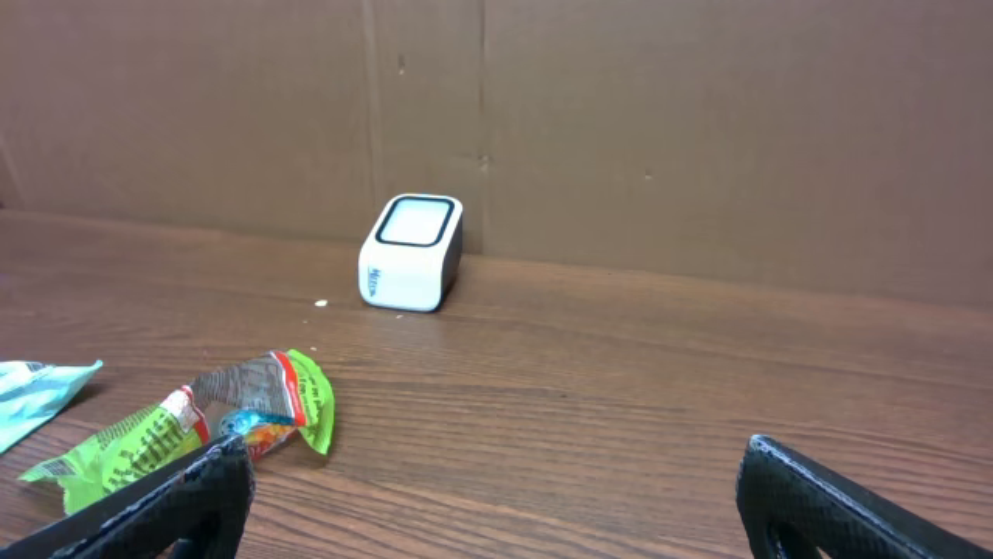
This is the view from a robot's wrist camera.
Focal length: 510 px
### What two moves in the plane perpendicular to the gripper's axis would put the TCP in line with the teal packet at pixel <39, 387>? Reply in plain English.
The in-plane displacement from the gripper axis to the teal packet at pixel <39, 387> amounts to 33.6 centimetres to the left and 15.5 centimetres down.

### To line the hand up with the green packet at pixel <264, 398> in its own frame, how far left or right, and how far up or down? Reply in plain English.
Aligning the claw with the green packet at pixel <264, 398> in the end effector's frame takes 15.3 centimetres to the left and 14.0 centimetres down.

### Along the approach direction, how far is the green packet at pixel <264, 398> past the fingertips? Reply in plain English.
About 19.7 centimetres along the axis.

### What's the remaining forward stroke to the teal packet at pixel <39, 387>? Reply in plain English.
Looks like 22.7 centimetres.

